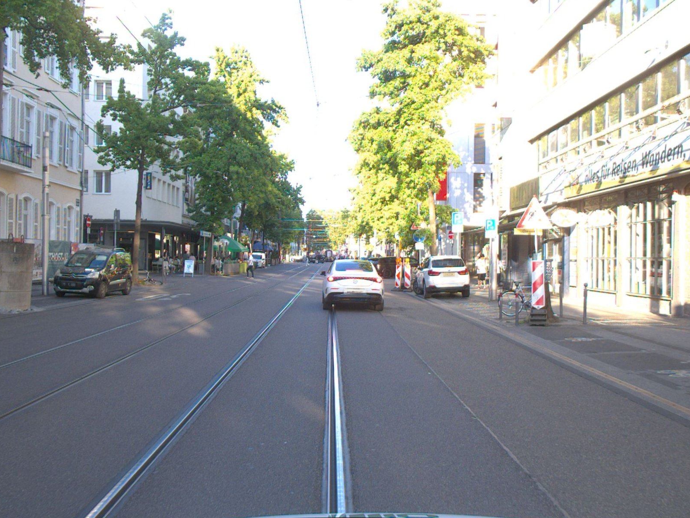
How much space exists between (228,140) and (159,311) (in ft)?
120

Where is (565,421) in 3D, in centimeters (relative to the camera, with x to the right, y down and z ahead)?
(218, 153, 688)

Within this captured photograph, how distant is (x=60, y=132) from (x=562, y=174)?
24.7 metres

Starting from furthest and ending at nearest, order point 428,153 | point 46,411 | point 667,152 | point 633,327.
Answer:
point 428,153 → point 667,152 → point 633,327 → point 46,411

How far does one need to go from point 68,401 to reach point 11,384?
139 centimetres

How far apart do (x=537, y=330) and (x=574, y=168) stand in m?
11.7

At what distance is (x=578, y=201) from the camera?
2685cm

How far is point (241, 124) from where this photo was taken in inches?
2060

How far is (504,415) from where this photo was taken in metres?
7.11

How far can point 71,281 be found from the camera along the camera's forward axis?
25.2 m

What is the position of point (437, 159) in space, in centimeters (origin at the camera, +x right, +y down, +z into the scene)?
(456, -466, 3428)

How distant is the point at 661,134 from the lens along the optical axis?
62.0 ft

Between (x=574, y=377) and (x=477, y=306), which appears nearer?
(x=574, y=377)

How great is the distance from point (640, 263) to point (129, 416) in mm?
18622

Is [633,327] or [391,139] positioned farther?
[391,139]

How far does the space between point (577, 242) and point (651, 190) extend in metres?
6.21

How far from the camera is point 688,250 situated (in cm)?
1854

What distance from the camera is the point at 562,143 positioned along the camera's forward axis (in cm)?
2766

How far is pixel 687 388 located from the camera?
8845mm

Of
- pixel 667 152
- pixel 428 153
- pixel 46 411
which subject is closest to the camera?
pixel 46 411

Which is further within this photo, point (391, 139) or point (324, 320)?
point (391, 139)

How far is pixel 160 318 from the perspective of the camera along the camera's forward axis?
17243 mm

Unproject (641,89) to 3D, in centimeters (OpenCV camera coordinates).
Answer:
(885, -482, 2071)
